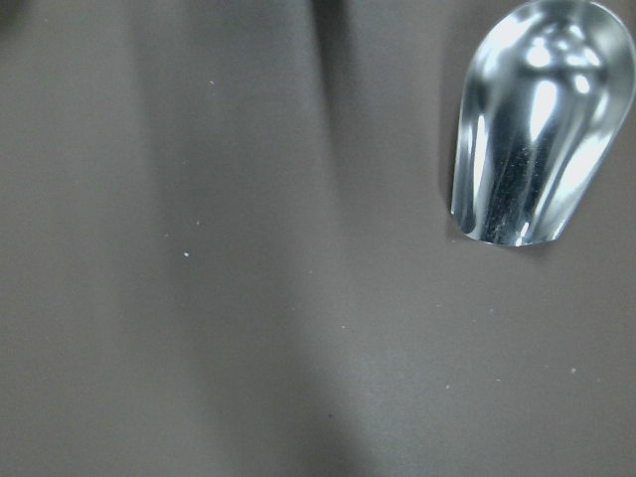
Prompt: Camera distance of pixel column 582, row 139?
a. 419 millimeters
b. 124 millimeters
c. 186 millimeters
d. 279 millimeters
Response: d. 279 millimeters

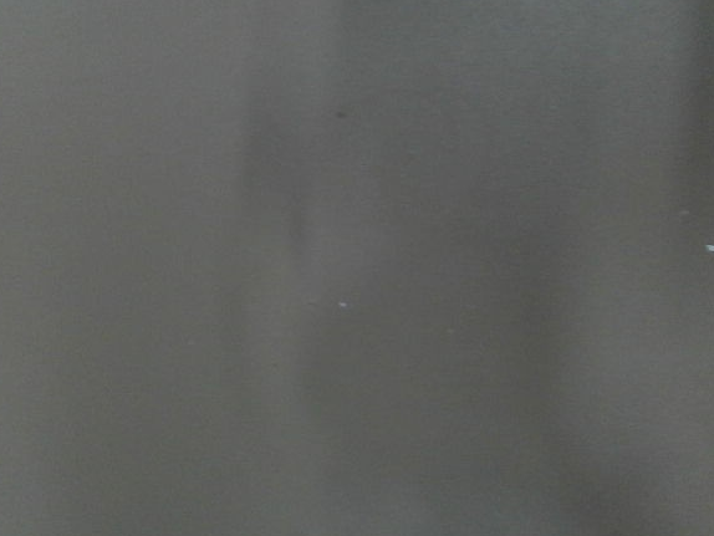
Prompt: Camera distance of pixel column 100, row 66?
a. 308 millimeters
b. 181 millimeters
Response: a. 308 millimeters

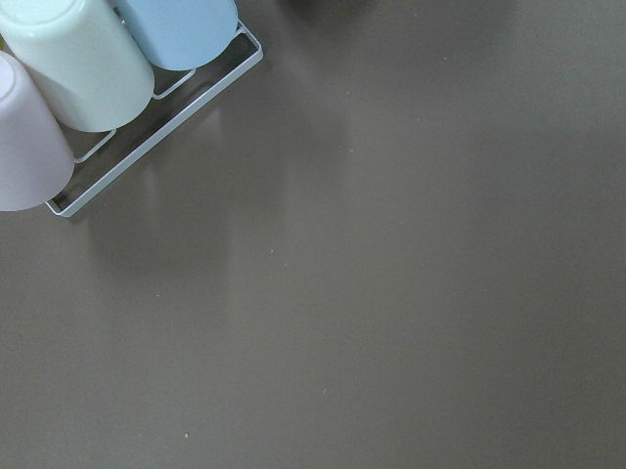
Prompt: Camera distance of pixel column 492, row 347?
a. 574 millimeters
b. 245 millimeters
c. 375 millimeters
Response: c. 375 millimeters

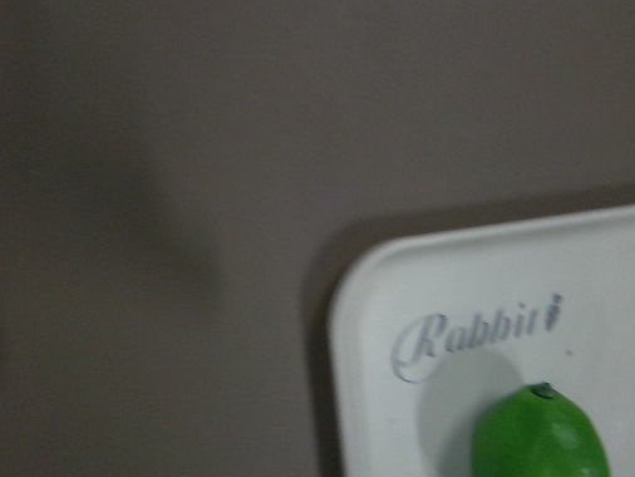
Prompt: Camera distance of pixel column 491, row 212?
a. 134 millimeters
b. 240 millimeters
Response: b. 240 millimeters

